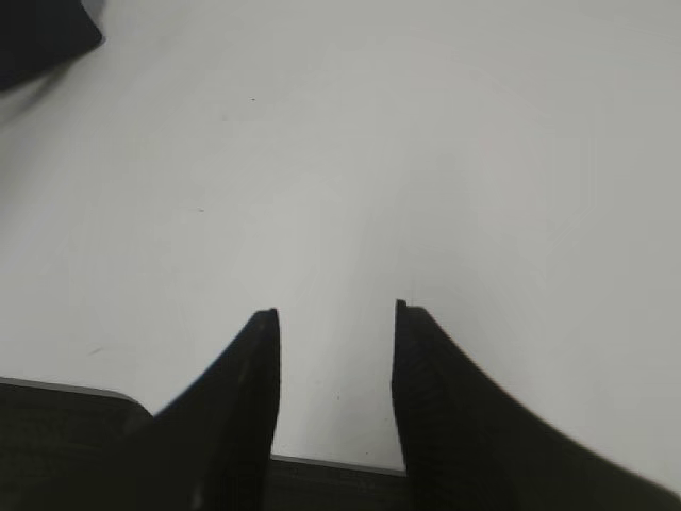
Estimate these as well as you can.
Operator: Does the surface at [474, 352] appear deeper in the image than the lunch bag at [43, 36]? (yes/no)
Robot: No.
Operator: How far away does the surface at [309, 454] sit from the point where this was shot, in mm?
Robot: Its depth is about 316 mm.
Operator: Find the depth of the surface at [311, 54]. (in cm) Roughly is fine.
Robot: Roughly 51 cm.
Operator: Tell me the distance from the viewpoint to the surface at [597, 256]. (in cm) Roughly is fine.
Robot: The surface at [597, 256] sits about 39 cm away.
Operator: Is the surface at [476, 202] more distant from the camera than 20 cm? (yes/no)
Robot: Yes.
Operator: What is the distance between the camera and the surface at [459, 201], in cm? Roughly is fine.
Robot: That's 42 cm.
